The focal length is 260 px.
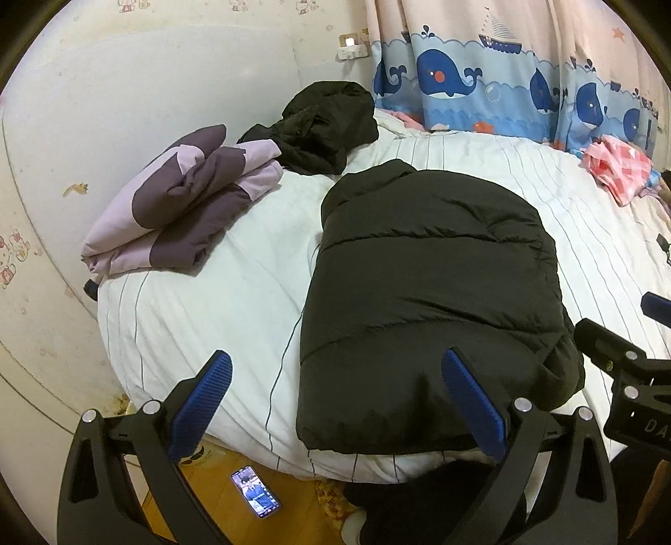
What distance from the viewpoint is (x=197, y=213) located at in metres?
0.319

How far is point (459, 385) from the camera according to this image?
8.7 cm

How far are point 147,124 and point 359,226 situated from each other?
75.0 cm

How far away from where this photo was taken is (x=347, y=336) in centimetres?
16.9

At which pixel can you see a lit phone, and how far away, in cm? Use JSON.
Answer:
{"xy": [256, 491], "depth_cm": 46.9}

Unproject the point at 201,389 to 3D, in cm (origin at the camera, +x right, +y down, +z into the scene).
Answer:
(-4.8, 3.9, 7.7)

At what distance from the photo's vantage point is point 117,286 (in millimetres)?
297

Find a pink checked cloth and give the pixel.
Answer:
(621, 168)

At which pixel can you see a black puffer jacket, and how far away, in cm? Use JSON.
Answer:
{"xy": [432, 294], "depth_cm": 17.4}

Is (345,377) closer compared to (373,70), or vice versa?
(345,377)

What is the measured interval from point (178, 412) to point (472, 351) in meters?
0.156

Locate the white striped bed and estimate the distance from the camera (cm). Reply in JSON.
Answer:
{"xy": [210, 294], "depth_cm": 30.2}

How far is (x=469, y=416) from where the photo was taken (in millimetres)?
76

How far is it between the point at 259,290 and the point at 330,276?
0.141 metres

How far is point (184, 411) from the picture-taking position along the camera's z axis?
64mm

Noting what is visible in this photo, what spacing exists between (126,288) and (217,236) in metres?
0.169

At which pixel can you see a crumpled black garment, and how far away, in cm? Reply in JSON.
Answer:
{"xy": [323, 126], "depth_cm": 64.3}

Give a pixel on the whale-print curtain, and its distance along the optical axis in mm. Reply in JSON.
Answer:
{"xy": [482, 84], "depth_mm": 694}

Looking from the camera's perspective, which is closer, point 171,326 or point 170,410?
point 170,410

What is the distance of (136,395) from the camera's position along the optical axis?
0.925ft

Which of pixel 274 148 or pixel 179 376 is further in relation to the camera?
pixel 274 148

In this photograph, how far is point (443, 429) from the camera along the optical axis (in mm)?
123

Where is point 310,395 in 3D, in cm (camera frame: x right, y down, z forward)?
(-1.6, 7.3, 15.0)
